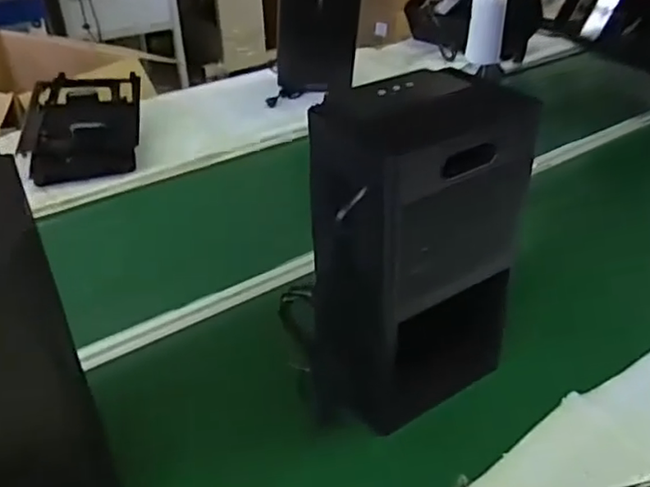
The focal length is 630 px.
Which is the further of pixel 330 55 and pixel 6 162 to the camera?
pixel 330 55

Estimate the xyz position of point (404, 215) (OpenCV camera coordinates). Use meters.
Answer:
(0.070, -0.025, 0.558)

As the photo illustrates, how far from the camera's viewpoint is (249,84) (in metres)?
1.707

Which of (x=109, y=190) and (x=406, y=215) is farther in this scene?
(x=109, y=190)

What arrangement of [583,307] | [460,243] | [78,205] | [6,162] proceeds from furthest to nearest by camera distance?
[583,307], [78,205], [460,243], [6,162]

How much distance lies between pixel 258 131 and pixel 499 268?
0.817 m

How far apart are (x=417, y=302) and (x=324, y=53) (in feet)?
3.695

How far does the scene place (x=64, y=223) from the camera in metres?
1.195

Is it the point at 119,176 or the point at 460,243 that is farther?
the point at 119,176

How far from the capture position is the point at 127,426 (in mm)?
764

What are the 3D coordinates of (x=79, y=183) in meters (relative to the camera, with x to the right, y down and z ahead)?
(-0.481, -0.118, 1.235)

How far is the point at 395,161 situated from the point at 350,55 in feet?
3.702

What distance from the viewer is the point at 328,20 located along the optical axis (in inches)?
62.20

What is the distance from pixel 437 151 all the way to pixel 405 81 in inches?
4.68

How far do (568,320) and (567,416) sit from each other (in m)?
0.837

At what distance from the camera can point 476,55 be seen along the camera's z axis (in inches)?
69.15

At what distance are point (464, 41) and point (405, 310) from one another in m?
1.327

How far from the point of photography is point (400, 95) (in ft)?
2.054

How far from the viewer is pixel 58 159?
4.013 ft

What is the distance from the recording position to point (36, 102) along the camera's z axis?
4.674 feet

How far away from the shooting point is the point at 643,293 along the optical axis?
1.424 metres

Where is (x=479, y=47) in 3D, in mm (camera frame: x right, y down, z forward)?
(427, -541, 1743)

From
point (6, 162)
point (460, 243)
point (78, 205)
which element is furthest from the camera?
point (78, 205)
